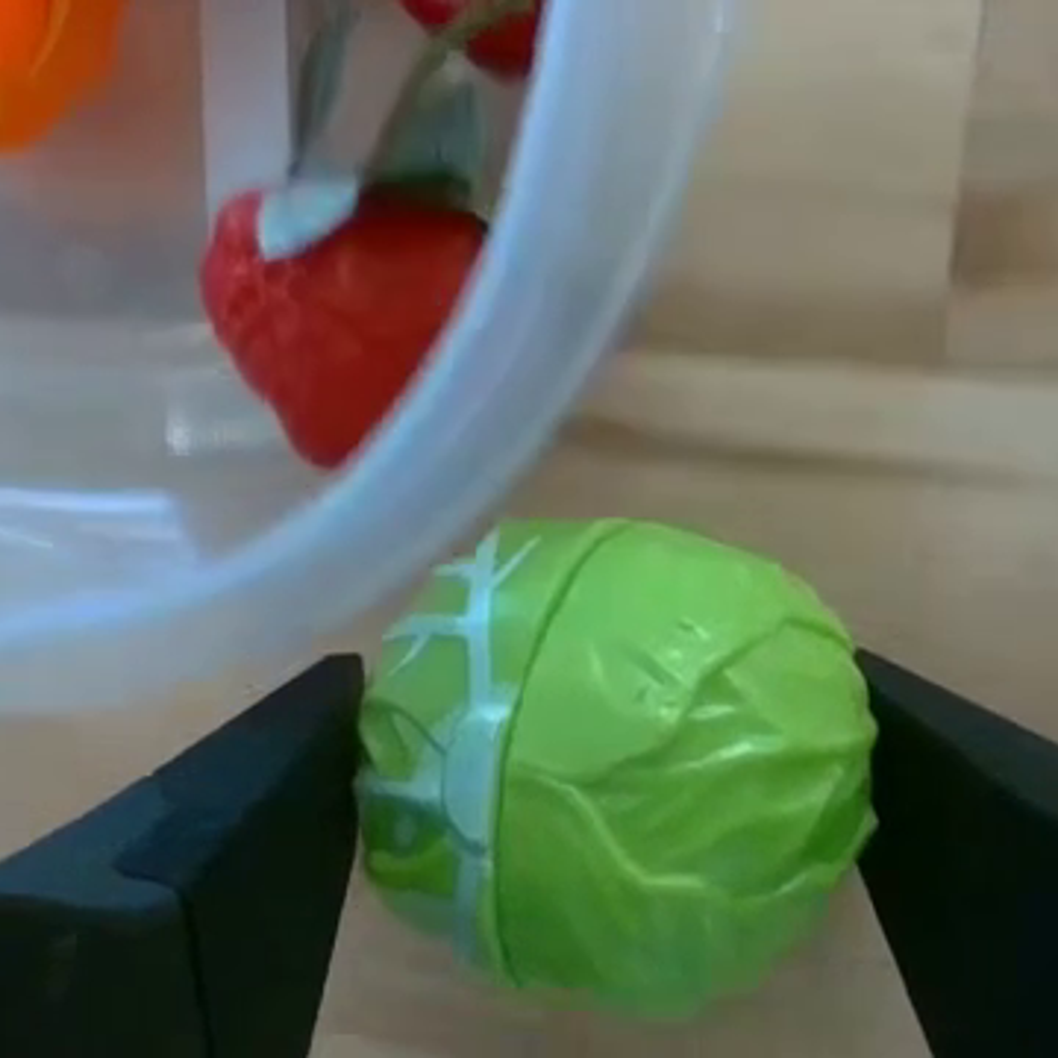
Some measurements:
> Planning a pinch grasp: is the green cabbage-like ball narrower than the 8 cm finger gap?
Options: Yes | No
Yes
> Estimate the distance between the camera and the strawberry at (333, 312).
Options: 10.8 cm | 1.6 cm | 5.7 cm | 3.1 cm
10.8 cm
